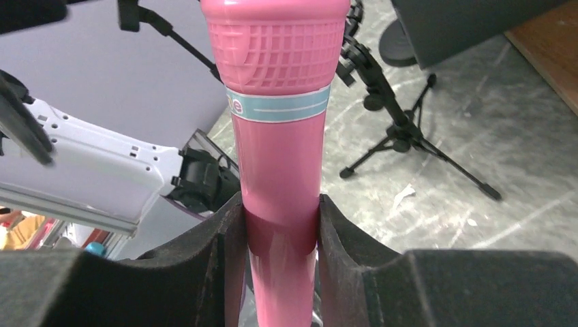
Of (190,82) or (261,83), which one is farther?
(190,82)

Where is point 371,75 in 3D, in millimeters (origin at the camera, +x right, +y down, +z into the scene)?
(72, -81, 276)

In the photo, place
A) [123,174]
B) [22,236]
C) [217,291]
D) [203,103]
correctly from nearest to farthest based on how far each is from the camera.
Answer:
1. [217,291]
2. [123,174]
3. [203,103]
4. [22,236]

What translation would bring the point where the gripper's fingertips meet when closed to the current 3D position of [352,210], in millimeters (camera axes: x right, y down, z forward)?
(88, 50, 271)

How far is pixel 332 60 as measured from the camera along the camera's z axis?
0.091 meters

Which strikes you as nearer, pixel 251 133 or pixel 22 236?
pixel 251 133

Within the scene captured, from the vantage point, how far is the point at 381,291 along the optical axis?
4.6 centimetres

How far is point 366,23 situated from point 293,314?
1.855ft

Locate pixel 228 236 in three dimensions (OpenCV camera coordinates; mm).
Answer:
(-22, 24, 98)

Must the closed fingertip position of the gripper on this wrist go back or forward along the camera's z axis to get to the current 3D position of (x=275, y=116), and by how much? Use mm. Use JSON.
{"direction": "back", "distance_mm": 57}

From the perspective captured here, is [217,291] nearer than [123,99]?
Yes

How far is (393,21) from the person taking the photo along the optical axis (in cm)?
50.6

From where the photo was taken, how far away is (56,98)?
1.888ft

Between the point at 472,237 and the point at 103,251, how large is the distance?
0.866 m

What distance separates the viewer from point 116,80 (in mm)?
621

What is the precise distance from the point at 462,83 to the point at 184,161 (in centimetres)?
41.7

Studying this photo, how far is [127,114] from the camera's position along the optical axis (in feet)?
2.176

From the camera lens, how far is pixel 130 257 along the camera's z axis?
0.706 meters

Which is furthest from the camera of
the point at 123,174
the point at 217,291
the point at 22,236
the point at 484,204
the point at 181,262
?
the point at 22,236

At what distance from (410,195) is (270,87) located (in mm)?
340

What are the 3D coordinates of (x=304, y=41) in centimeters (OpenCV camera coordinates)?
(0.3, -3.3, 8.0)

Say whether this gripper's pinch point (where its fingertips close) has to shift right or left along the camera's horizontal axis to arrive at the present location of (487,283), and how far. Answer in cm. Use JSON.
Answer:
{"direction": "right", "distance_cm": 2.6}

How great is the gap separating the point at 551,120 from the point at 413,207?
0.580ft

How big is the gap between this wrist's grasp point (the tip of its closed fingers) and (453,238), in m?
0.268

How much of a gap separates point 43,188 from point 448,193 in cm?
76.6

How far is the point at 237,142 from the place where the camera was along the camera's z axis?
0.106 metres

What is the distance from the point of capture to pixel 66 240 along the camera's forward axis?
919 millimetres
